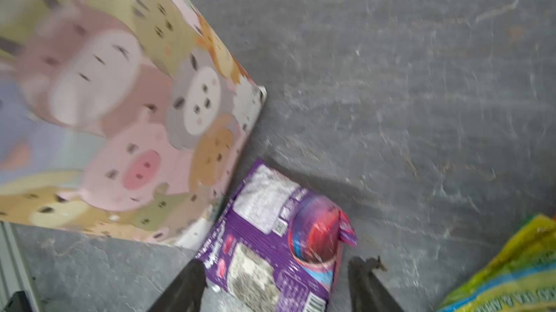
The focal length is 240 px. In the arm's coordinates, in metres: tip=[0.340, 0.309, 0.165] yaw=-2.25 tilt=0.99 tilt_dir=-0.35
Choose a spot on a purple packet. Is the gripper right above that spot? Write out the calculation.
Purple packet: pixel (270, 253)
Where the gripper would land: (334, 266)
Error right in the picture ~ -0.054 m
Error up in the picture ~ 0.009 m
Picture right, in the arm's axes = (cos(yaw), sin(yaw)) = (cos(-2.25), sin(-2.25)) = (-0.628, -0.778)
Picture up, in the arm's axes = (-sin(yaw), cos(yaw)) = (0.778, -0.628)
Move = error right * picture right + error up * picture up = -0.054 * (-0.628, -0.778) + 0.009 * (0.778, -0.628) = (0.041, 0.036) m
Target = tip + move = (0.340, 0.309) + (0.041, 0.036) = (0.381, 0.345) m
Length of the move = sqrt(0.041**2 + 0.036**2) = 0.055 m
Lined up (within 0.02 m)? 0.055 >= 0.02, so no
